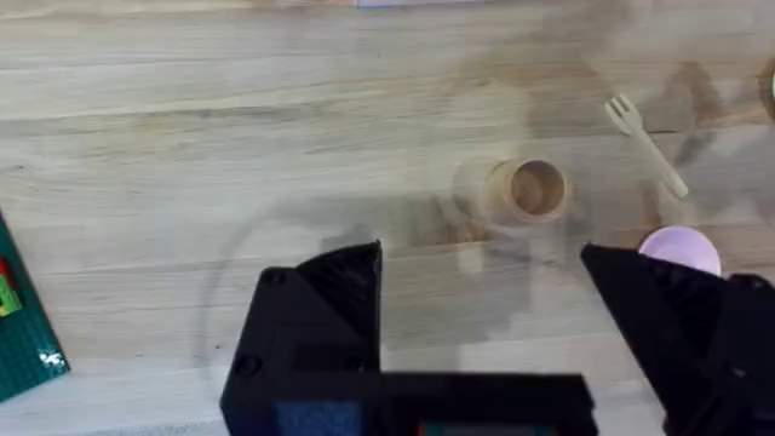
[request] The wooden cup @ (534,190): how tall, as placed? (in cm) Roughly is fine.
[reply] 6cm
